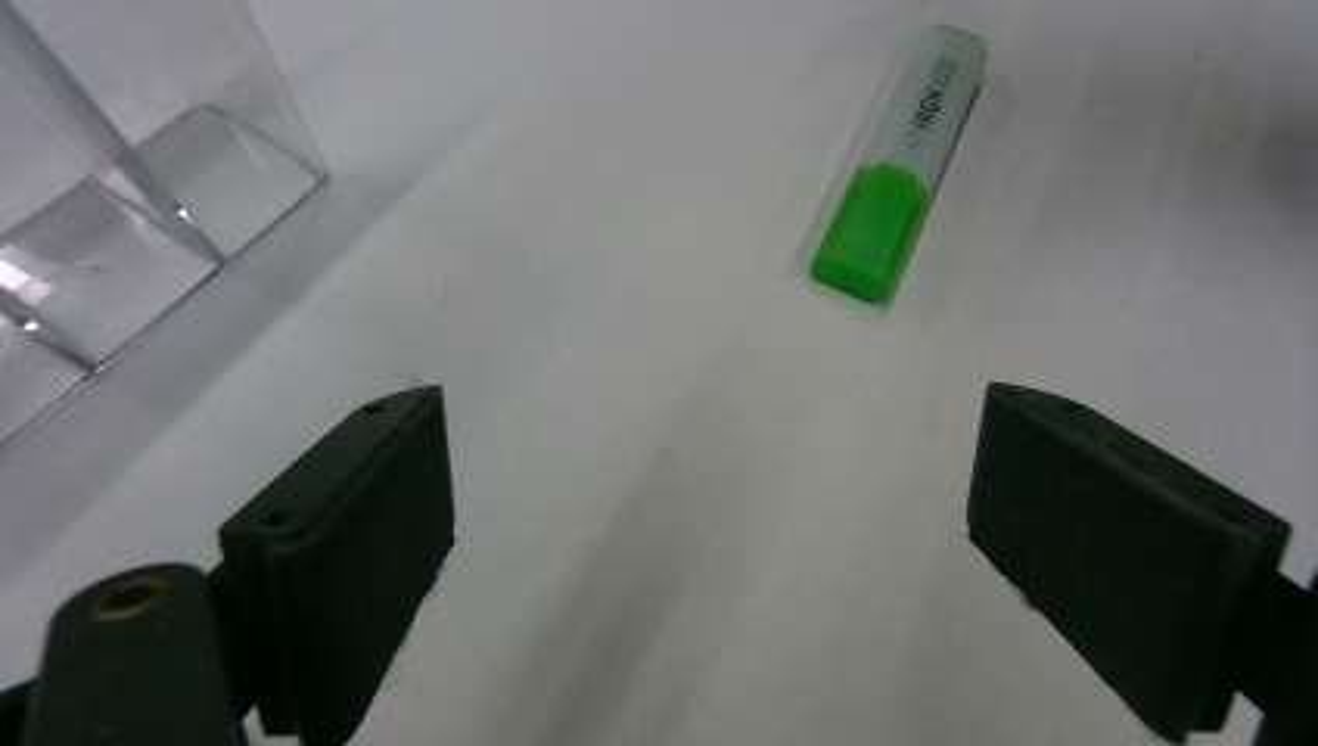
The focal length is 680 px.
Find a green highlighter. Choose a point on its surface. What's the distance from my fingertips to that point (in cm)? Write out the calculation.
Where the fingertips would meet: at (720, 411), depth ≈ 11.2 cm
Green highlighter: at (862, 256), depth ≈ 19.0 cm
Forward = object depth - fingertip depth = 19.0 - 11.2 = 7.8 cm
Right of the fingertips ≈ 4.8 cm
Down from the fingertips ≈ -3.9 cm
Straight-line distance = √(forward² + right² + down²) = √(7.8² + 4.8² + (-3.9)²) = 10.0 cm
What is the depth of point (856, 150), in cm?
22.9
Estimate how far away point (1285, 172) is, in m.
0.237
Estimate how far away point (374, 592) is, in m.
0.073
